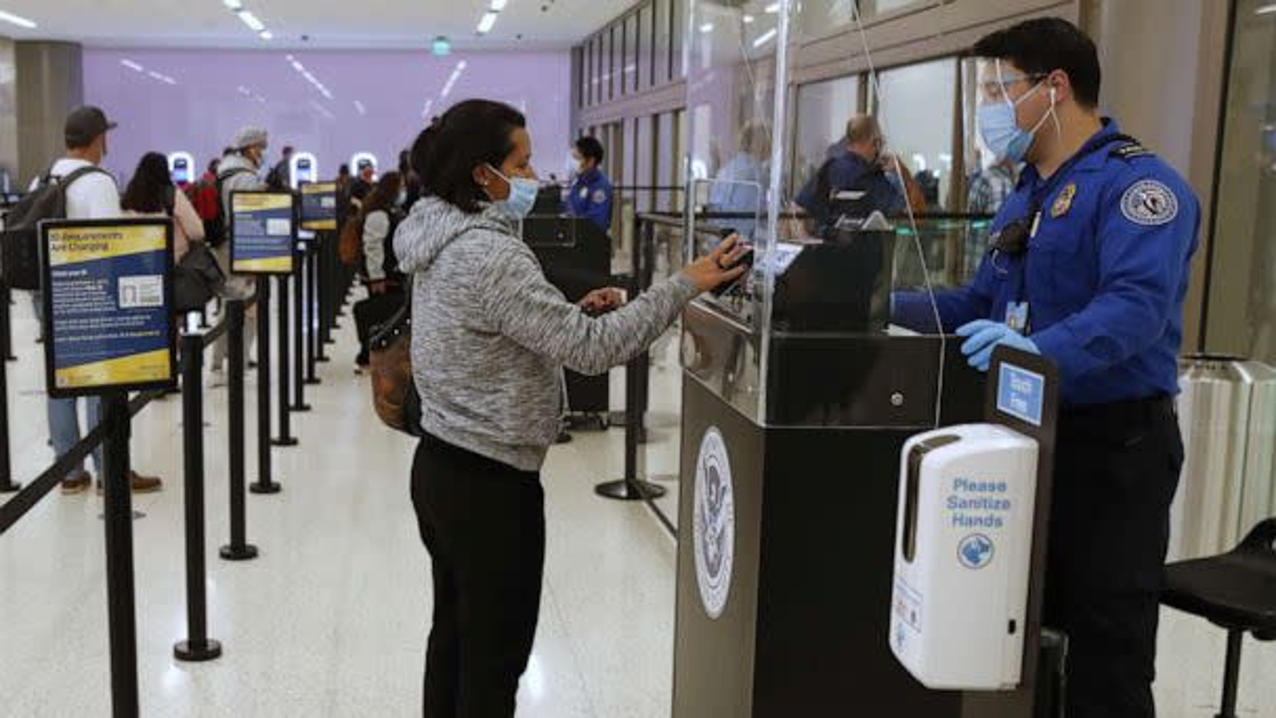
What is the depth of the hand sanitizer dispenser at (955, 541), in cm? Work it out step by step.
Endpoints: (972, 423), (953, 690)
Real size ≈ 29.5 cm
Size in the image = √((972 − 953)² + (690 − 423)²) = 268 px
Focal length ≈ 1250 px
Depth = focal length × real size / size in the image = 1250 × 29.5 / 268 = 137.6 cm
